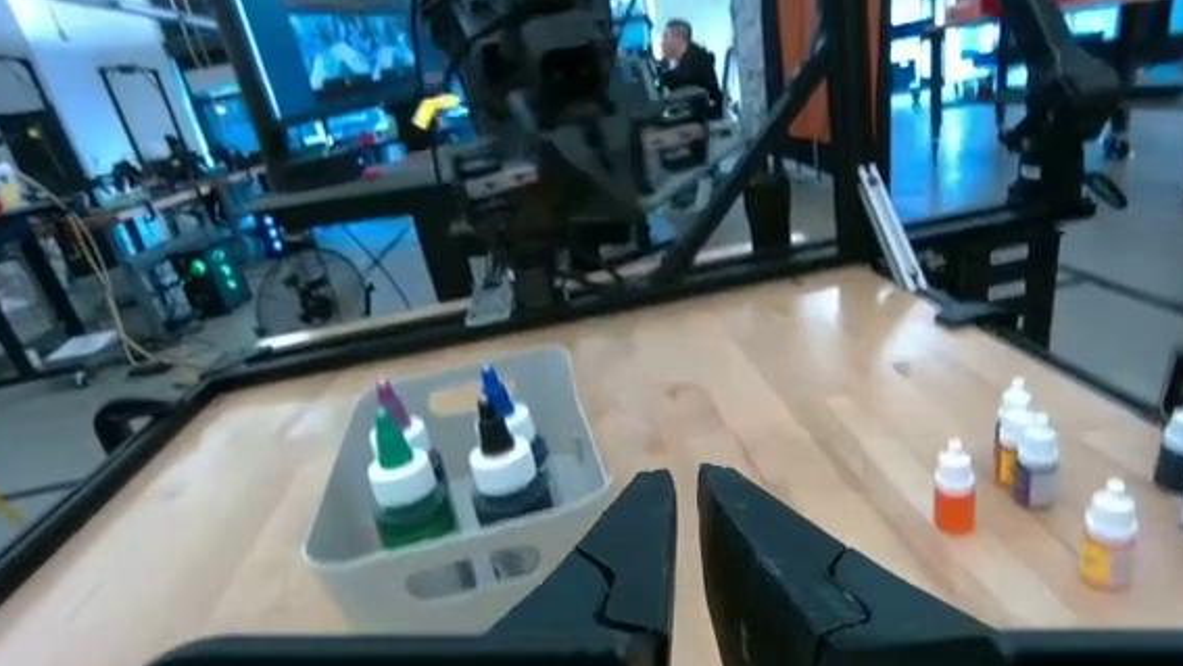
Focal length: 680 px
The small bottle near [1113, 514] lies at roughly 11.2in from the camera.
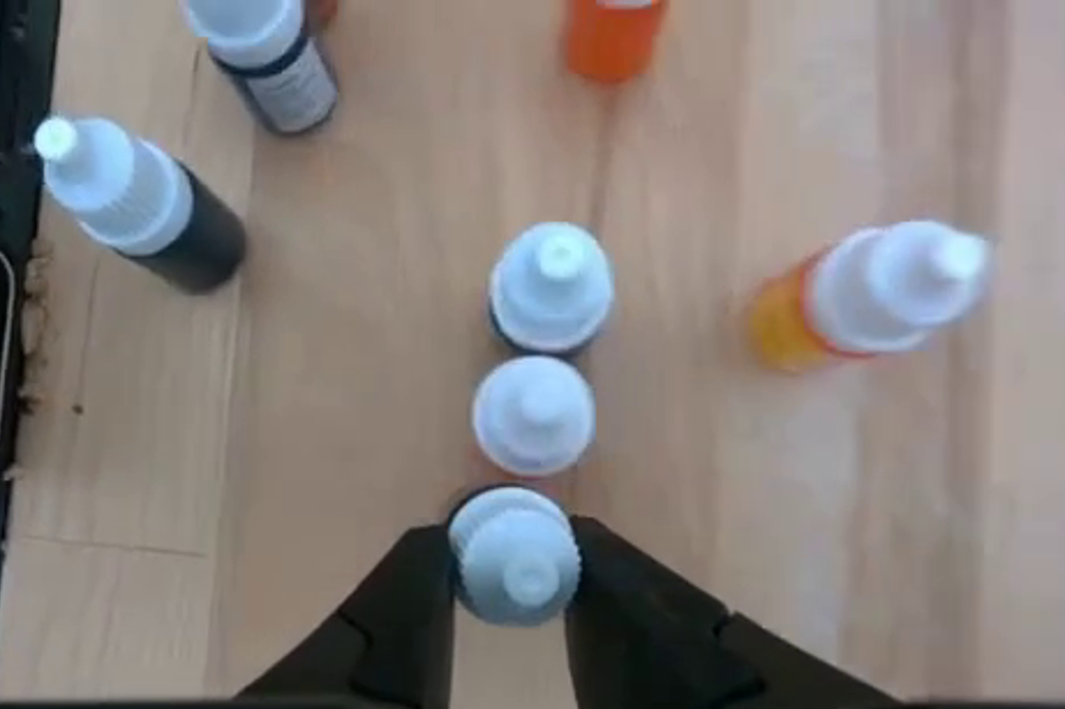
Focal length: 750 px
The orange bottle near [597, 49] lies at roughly 5.2in from the camera.
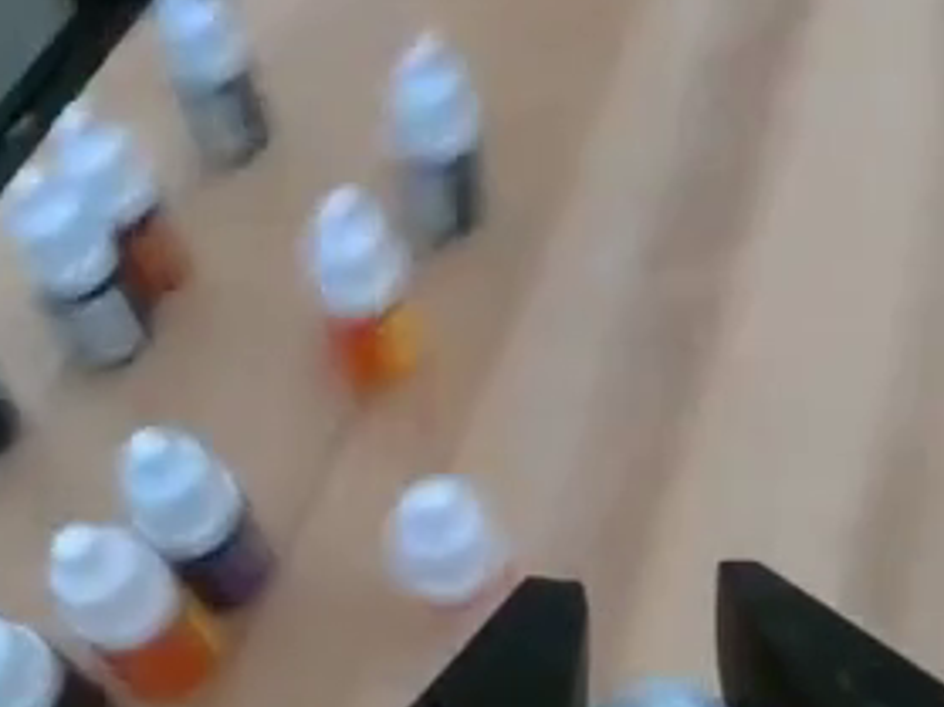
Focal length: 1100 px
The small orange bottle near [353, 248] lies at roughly 8.3in from the camera.
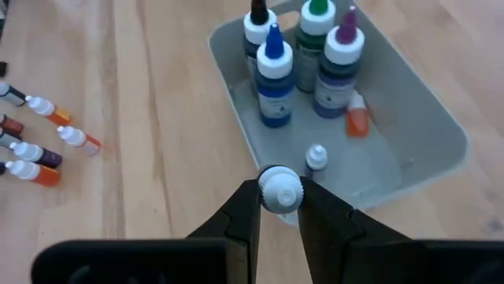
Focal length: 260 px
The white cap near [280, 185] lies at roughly 3.4in from the camera.
